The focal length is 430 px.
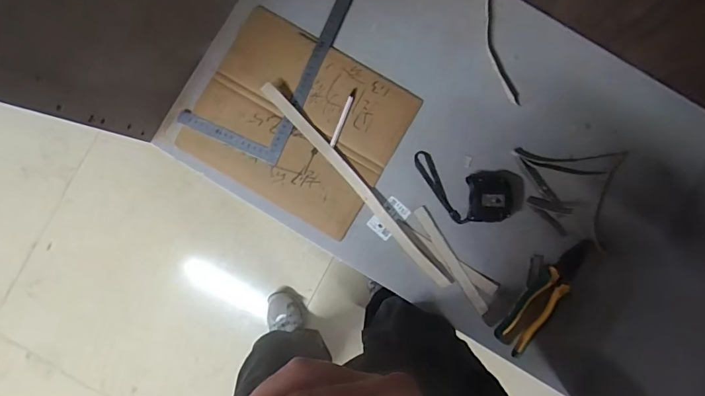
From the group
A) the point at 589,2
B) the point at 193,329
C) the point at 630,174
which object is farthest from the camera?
the point at 193,329

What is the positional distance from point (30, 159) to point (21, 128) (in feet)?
0.350

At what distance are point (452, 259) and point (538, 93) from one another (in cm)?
29.0

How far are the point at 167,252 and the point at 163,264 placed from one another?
41mm

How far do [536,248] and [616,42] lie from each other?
1.080 ft

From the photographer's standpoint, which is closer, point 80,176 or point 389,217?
point 389,217

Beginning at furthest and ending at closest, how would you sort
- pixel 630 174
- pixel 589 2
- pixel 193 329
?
pixel 193 329 → pixel 630 174 → pixel 589 2

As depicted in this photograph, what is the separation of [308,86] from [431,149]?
21.5 centimetres

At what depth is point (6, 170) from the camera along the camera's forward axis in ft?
4.504

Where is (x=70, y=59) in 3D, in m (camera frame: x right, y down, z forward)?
(-0.301, -0.149, 0.481)

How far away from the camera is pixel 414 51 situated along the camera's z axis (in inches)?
26.55

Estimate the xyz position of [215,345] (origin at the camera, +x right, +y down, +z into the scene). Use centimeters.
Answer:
(-40.7, 44.2, 131.7)

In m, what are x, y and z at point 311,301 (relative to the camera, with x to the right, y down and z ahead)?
(-0.120, 0.310, 1.290)

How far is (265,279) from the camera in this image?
1.315 meters

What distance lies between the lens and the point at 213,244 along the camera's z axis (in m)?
1.344

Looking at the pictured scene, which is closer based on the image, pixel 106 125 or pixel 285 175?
pixel 106 125

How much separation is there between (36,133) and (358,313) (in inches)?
43.58

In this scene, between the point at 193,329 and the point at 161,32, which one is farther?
the point at 193,329

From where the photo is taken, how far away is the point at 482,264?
0.646 m

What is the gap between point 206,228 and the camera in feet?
4.427

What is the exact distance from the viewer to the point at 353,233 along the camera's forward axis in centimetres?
66.5

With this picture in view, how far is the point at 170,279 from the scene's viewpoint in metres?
1.360

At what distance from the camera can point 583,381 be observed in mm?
620
